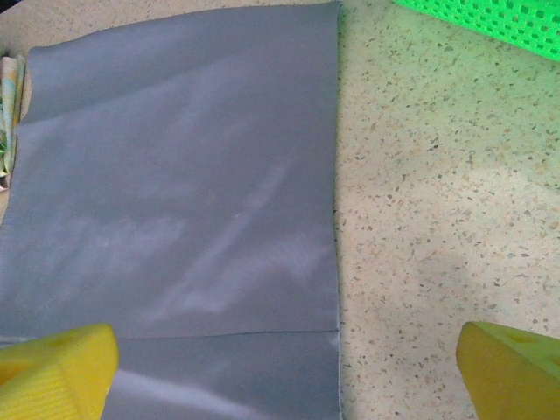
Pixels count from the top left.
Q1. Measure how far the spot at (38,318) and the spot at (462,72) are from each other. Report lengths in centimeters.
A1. about 43.8 centimeters

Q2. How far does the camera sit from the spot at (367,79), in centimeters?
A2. about 24.9 centimeters

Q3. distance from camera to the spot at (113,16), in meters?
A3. about 0.390 meters

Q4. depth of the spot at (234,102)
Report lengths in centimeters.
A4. about 29.5 centimeters

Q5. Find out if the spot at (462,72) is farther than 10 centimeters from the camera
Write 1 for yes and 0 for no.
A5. 1

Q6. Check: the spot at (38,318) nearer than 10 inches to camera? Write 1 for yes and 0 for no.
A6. 0

